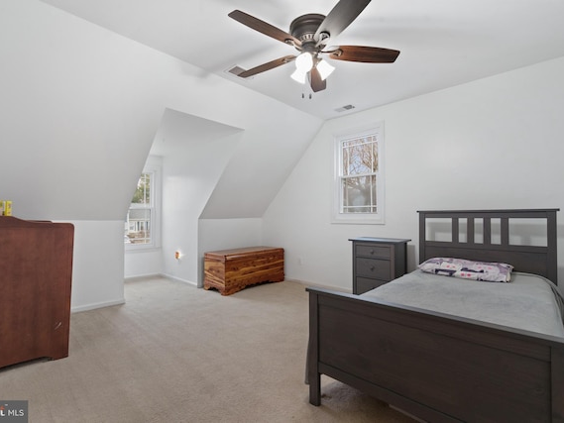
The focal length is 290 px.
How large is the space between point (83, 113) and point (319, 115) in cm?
303

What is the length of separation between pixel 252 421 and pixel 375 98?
3650 millimetres

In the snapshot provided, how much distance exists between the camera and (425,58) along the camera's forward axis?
282cm

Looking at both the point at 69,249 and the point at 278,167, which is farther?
the point at 278,167

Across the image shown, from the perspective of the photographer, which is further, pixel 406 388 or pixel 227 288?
pixel 227 288

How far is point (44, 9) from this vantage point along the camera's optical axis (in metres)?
2.07

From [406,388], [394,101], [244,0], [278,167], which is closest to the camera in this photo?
[406,388]

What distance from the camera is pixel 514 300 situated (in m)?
1.93

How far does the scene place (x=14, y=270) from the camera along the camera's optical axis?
2191mm

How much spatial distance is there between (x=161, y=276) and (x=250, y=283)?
1.94 m

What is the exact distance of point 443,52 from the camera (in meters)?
2.71

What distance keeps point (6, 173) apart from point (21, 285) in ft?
4.12

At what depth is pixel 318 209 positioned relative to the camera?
475cm

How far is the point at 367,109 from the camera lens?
4196 mm

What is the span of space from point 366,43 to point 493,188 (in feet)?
6.81

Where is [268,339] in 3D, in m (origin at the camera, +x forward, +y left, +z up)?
(2.72, 0.13, -1.19)

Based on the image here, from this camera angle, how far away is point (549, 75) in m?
2.91

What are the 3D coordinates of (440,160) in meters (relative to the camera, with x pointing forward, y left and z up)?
(3.58, -1.91, 0.61)

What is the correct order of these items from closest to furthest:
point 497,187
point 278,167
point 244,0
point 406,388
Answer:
point 406,388, point 244,0, point 497,187, point 278,167

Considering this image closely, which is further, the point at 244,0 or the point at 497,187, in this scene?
the point at 497,187

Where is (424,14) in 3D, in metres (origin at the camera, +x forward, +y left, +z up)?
(2.18, -1.05, 1.45)

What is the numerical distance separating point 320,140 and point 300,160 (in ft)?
1.62

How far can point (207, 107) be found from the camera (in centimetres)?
338
